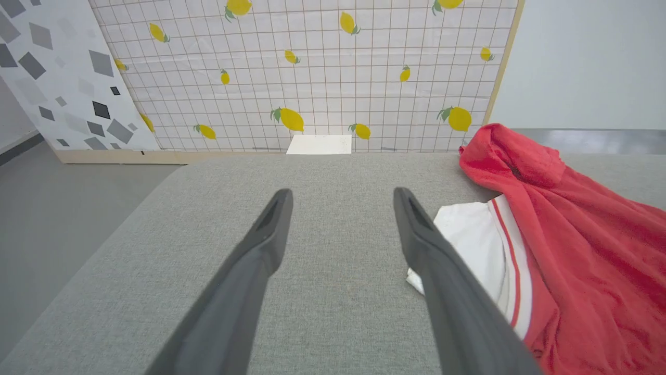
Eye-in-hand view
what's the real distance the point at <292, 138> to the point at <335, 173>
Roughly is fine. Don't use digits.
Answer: six hundred twenty-seven millimetres
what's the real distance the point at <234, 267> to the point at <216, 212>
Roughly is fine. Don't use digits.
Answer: two hundred eighty-nine millimetres
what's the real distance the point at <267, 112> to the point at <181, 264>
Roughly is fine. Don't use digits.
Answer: seven hundred twenty-nine millimetres
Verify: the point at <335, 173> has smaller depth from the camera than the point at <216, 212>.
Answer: no
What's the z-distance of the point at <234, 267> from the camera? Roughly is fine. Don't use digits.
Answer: sixty-eight millimetres
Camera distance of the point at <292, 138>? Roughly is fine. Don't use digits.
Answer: nine hundred seventy-one millimetres
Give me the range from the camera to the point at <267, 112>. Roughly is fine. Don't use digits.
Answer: nine hundred thirteen millimetres
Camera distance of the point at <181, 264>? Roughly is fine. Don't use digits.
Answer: two hundred sixty-five millimetres
